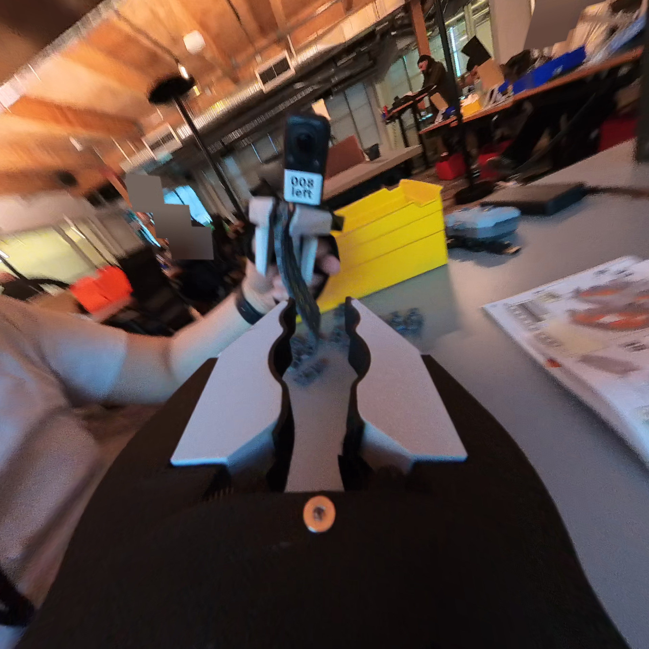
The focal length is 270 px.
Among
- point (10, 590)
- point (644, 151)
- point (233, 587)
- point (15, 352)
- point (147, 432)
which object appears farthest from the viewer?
point (644, 151)

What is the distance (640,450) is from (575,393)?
0.135 ft

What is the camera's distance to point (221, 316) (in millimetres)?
374

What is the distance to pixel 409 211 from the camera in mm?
340

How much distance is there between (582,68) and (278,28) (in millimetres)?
5087

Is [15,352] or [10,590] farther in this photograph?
[15,352]

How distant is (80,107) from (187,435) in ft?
21.734

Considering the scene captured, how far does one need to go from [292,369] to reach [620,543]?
27.6cm

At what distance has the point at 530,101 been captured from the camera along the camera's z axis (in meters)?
2.051

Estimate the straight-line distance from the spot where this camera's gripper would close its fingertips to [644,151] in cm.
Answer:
53.7

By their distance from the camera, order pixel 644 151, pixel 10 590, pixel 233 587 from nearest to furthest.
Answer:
pixel 233 587 < pixel 10 590 < pixel 644 151

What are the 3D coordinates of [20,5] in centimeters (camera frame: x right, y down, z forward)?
(-230.8, -242.1, 206.9)

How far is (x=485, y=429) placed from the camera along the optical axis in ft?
0.228

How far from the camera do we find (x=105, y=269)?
2.520 metres

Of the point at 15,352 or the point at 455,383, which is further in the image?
the point at 15,352

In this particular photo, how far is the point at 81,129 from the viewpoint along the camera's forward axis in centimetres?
425.1

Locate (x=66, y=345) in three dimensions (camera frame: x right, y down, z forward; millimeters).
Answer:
(-316, 26, 334)

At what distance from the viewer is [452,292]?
1.055 feet

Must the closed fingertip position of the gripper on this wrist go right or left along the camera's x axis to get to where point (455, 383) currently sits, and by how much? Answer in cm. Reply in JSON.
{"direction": "right", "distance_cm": 4.2}

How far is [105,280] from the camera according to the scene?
246.5cm

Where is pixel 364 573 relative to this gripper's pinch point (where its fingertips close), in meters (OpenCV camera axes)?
(0.008, 0.053, -0.110)

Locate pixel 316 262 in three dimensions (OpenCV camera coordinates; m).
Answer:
(-0.007, -0.057, 0.252)

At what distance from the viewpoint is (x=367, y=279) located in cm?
39.6

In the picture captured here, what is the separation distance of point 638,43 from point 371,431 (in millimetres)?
2590

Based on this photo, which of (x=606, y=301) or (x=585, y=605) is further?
(x=606, y=301)

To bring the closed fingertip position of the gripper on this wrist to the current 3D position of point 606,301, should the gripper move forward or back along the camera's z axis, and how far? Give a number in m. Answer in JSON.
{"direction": "forward", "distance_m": 0.062}
